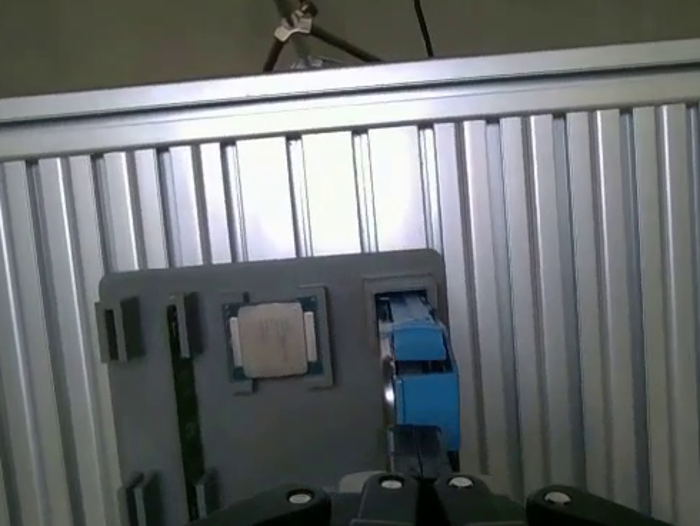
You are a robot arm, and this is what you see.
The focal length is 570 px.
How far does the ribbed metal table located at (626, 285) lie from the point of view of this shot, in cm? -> 33.1 centimeters
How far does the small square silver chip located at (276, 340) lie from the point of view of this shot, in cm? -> 31.8 centimeters
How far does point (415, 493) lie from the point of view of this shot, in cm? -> 11.1 centimeters
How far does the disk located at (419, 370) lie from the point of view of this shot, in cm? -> 18.4 centimeters
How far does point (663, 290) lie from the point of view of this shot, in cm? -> 33.2 centimeters
